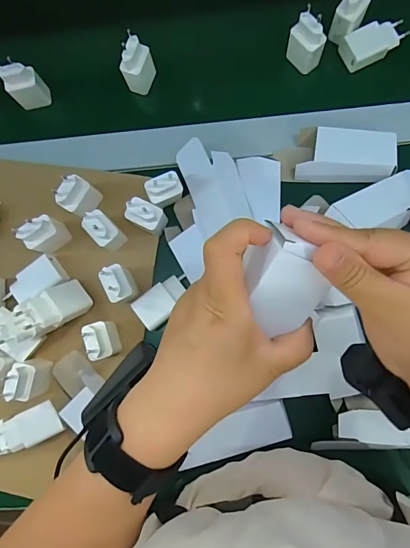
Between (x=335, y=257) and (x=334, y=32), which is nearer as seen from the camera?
(x=335, y=257)

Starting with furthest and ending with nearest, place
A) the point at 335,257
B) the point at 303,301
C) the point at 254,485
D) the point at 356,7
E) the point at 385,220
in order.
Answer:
1. the point at 356,7
2. the point at 385,220
3. the point at 254,485
4. the point at 303,301
5. the point at 335,257

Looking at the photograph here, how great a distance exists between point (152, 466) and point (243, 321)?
0.320 ft

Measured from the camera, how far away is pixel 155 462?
0.707 ft

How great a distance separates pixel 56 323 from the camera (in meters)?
0.418

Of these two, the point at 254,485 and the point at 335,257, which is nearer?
the point at 335,257

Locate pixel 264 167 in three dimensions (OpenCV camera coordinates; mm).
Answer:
(67, -121, 430)

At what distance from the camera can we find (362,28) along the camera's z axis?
18.39 inches

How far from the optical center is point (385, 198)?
0.416 meters

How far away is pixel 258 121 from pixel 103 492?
1.425ft

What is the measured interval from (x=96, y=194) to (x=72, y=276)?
10.4cm

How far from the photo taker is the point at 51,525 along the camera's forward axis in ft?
0.840

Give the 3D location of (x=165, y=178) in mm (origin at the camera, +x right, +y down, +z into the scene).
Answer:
(-42, -102, 406)

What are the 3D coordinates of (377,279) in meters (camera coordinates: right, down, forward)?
(0.088, 0.003, 0.193)

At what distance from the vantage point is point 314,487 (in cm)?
31.6

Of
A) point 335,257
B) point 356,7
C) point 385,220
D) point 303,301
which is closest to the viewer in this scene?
point 335,257

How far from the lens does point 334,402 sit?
1.356 feet

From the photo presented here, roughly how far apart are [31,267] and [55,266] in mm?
27

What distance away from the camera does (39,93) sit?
492mm

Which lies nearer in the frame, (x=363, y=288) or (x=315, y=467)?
(x=363, y=288)

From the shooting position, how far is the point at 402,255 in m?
0.195

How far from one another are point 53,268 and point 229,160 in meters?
0.243

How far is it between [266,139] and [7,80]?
0.327m
